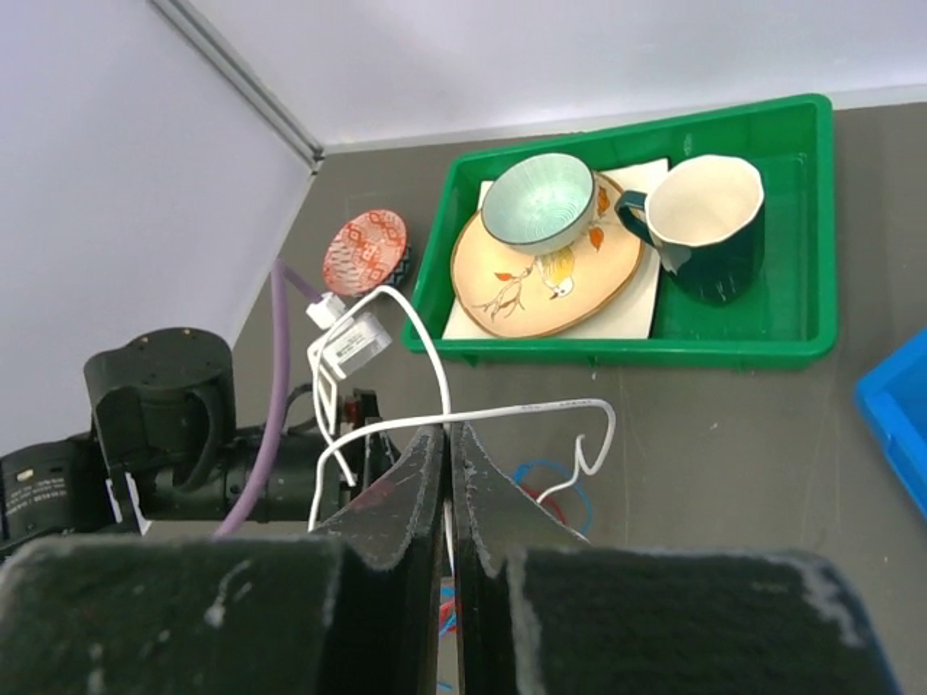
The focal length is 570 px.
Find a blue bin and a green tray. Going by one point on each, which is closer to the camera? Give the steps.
Blue bin: pixel (892, 390), depth ≈ 36.7 cm
Green tray: pixel (779, 325), depth ≈ 46.8 cm
Depths: 36.7 < 46.8
Closer: blue bin
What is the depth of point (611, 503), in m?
0.472
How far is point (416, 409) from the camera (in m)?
0.603
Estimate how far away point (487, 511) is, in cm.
8.6
